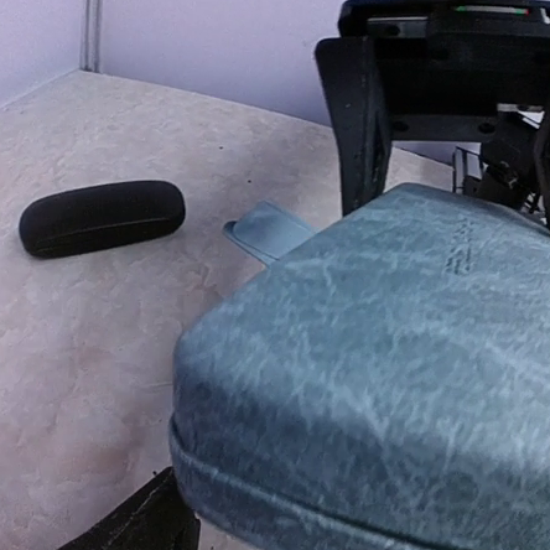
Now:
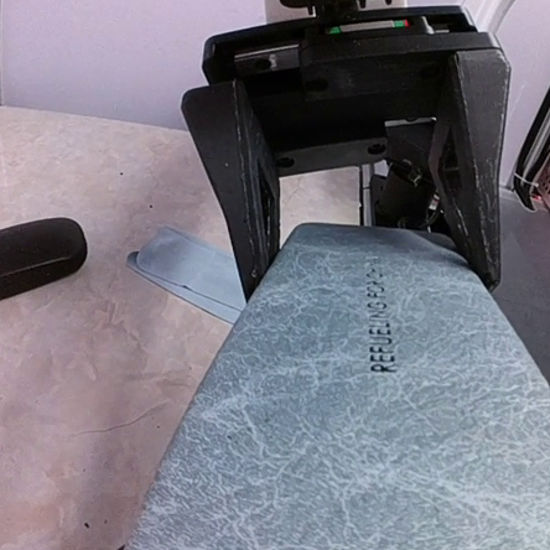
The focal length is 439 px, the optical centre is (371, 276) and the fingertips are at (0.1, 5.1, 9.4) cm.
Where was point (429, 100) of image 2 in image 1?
[539, 87]
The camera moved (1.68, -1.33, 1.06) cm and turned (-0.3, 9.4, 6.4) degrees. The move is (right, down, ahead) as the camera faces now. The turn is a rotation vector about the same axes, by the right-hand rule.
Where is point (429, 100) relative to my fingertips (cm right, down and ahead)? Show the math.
Same point in image 1: (539, 87)
Lens distortion: too large to triangulate
Depth ≈ 15.8 cm
Right of the camera ≈ 2.2 cm
Down from the camera ≈ -6.7 cm
From the fingertips = (right, down, depth) − fingertips = (2.2, -6.7, 15.8) − (0.1, 5.1, 9.4) = (2.1, -11.8, 6.4) cm
Between the fingers? no
